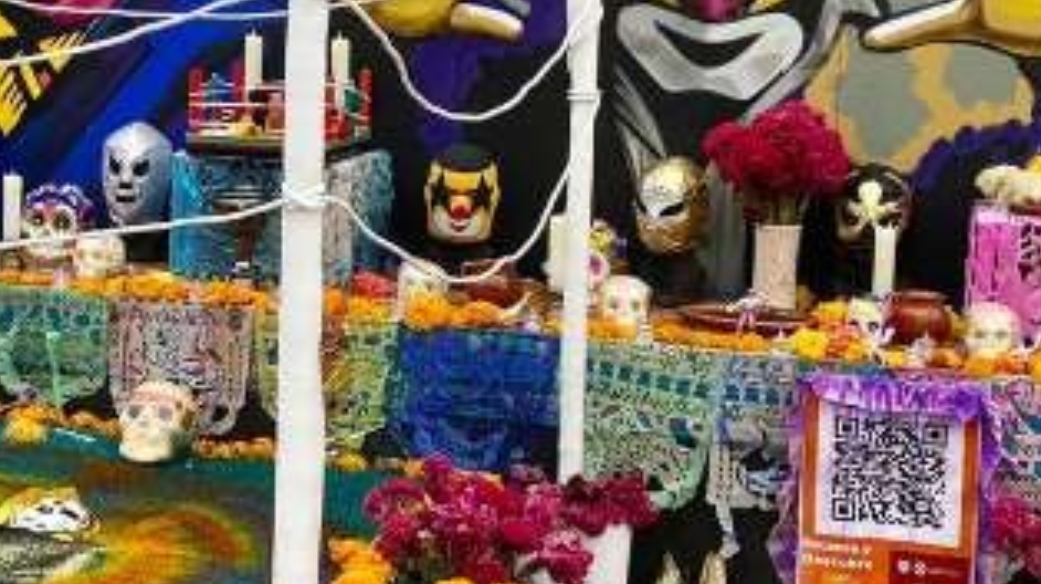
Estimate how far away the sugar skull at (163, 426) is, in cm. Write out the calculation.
Edges: (159, 377), (159, 464)
Physical size ≈ 26.0 cm
Size in pixels = 464 - 377 = 87 px
Focal length ≈ 2090 px
Distance = focal length * physical size / size in pixels = 2090 * 26.0 / 87 = 624.6 cm
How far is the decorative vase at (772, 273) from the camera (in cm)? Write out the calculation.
Edges: (776, 222), (775, 311)
Physical size ≈ 26.0 cm
Size in pixels = sqrt((776 - 775)^2 + (311 - 222)^2) = 89 px
Distance = focal length * physical size / size in pixels = 2090 * 26.0 / 89 = 610.6 cm
